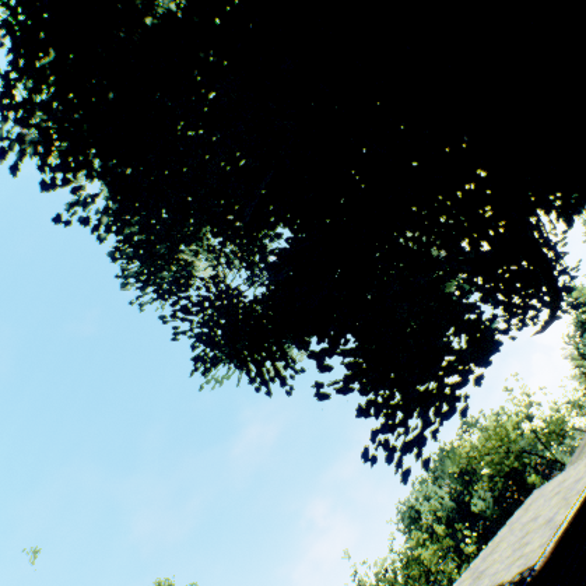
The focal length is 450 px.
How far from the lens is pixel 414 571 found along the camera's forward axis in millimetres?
58180

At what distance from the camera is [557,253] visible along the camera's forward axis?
47.2 feet

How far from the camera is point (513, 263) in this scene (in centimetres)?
1209

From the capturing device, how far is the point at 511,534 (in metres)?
20.6

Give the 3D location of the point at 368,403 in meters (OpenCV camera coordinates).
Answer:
(2.73, 3.86, 15.45)

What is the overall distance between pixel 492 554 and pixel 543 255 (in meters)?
15.8

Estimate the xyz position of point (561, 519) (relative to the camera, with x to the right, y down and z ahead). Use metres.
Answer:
(10.58, 8.90, 16.36)

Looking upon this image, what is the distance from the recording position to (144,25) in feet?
32.3

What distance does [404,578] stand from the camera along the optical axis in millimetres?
57385

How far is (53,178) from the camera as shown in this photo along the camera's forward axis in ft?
48.7

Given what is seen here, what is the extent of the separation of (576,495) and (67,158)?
22.4 meters

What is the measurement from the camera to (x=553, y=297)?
1105 cm

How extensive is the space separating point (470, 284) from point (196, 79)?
935 cm

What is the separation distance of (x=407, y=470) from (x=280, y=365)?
10504mm

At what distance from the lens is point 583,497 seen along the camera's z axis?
64.7 feet

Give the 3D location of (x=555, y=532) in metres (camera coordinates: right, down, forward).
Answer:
(9.80, 8.88, 15.49)

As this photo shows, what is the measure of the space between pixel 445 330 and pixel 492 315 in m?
3.87

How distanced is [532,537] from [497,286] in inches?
452
